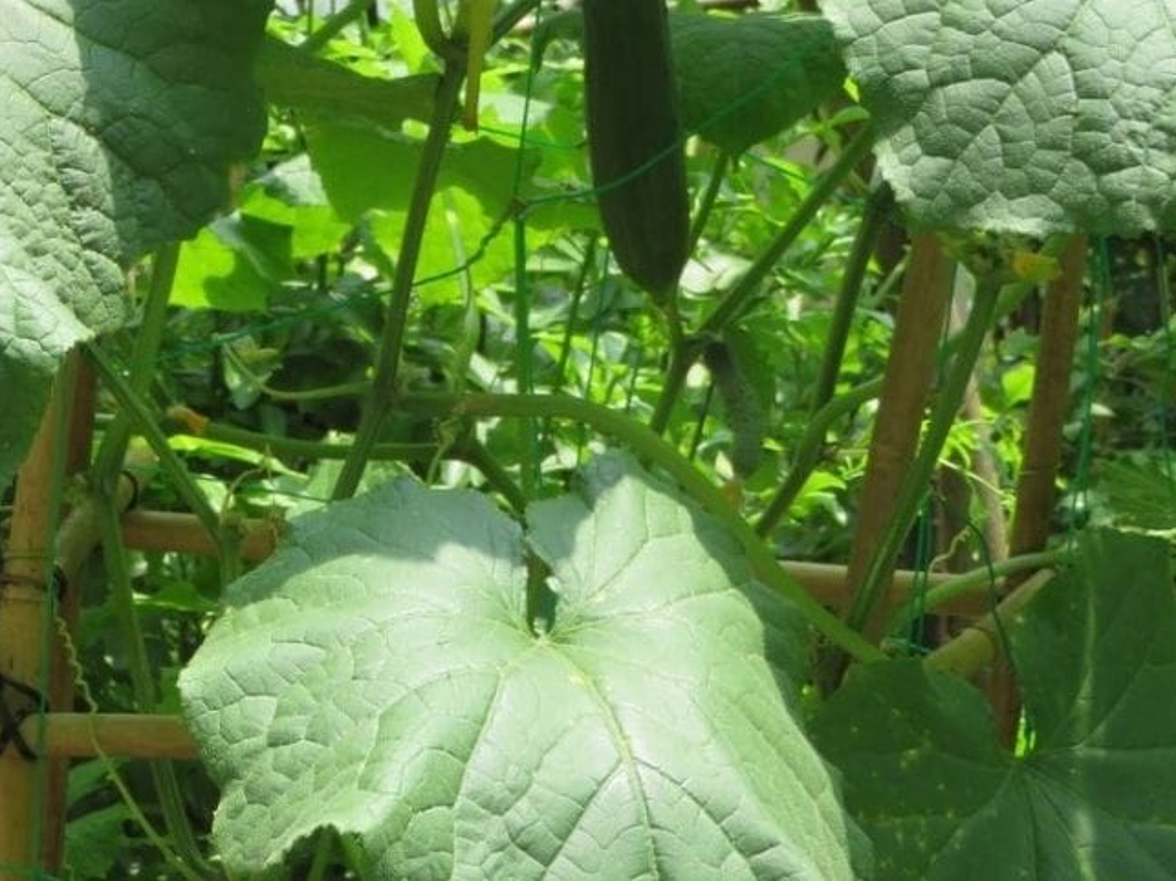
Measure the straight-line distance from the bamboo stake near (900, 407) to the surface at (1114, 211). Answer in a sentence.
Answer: The segment joining the bamboo stake near (900, 407) and the surface at (1114, 211) has a length of 0.27 m.
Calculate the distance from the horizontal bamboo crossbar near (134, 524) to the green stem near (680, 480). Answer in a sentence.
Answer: The distance from the horizontal bamboo crossbar near (134, 524) to the green stem near (680, 480) is 0.23 m.
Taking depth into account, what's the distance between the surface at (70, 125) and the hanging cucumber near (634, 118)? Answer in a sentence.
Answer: distance from the surface at (70, 125) to the hanging cucumber near (634, 118) is roughly 0.27 m
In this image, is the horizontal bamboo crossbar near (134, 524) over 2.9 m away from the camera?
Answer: No
